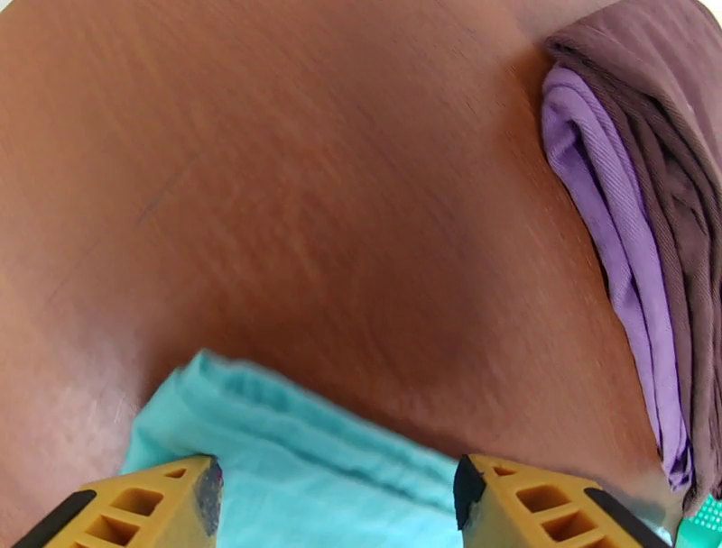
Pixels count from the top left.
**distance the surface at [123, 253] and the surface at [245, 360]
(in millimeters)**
43 millimeters or so.

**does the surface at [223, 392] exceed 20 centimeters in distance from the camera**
no

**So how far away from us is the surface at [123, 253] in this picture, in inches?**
Looks like 3.3 inches.

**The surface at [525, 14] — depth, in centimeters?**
Looks like 11.6 centimeters.

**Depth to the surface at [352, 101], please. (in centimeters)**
9.9 centimeters.

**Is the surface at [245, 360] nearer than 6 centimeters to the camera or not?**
no

